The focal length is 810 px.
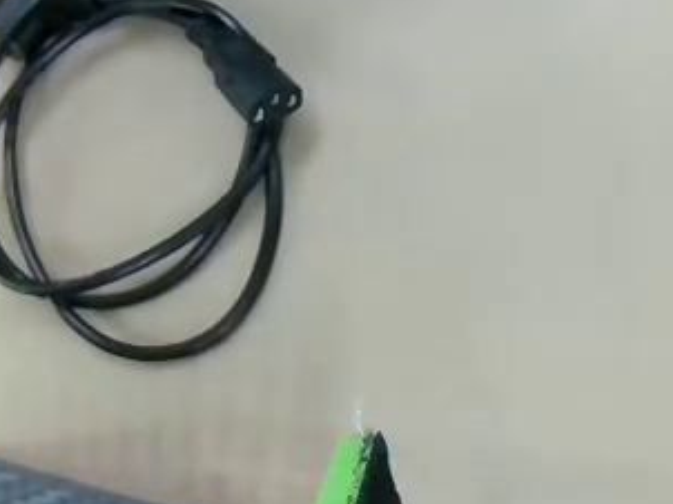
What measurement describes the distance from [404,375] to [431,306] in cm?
2.9

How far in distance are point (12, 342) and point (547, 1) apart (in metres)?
0.291

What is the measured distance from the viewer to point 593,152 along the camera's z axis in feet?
0.947

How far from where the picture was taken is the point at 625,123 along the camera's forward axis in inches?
11.20

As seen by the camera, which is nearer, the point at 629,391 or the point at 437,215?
the point at 629,391

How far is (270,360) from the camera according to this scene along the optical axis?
33.2cm

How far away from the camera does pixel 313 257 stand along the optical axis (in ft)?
1.066

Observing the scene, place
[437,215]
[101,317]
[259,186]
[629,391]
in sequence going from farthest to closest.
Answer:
[101,317], [259,186], [437,215], [629,391]

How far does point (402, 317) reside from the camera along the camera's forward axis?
314 millimetres

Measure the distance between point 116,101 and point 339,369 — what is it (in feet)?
0.510

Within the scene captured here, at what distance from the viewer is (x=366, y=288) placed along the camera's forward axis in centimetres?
31.8

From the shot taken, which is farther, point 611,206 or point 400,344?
point 400,344

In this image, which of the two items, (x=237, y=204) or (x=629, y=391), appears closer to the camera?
(x=629, y=391)

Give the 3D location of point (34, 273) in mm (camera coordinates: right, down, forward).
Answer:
(-141, 11, 362)

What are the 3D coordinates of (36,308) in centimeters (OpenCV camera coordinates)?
(-14.4, 2.8, 37.2)

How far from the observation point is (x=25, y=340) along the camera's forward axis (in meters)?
0.374

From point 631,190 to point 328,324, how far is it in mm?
129

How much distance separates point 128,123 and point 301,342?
0.410 feet

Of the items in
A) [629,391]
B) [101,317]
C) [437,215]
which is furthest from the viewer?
[101,317]

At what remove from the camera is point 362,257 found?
1.045 ft

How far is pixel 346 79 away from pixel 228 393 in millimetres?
139

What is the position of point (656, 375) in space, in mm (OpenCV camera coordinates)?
(118, 47, 283)

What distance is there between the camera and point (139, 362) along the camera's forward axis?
353mm
